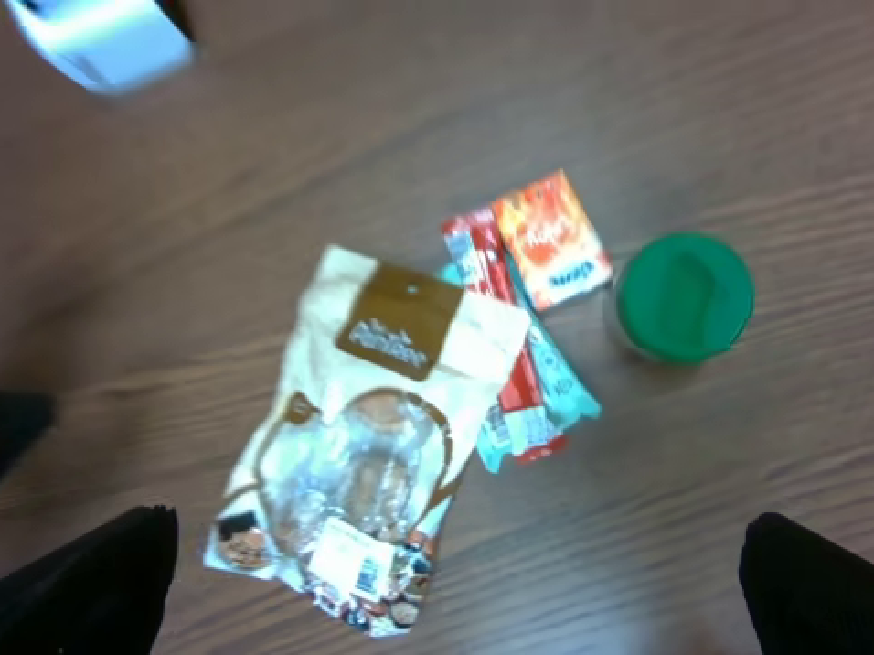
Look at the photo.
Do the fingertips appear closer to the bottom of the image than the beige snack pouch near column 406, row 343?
yes
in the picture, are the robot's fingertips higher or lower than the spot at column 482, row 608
higher
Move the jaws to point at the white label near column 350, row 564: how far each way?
left by 7 centimetres, down by 22 centimetres
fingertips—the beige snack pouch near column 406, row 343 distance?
~28 centimetres
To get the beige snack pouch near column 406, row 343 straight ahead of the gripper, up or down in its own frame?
down
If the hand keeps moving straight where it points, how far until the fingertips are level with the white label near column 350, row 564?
~20 centimetres
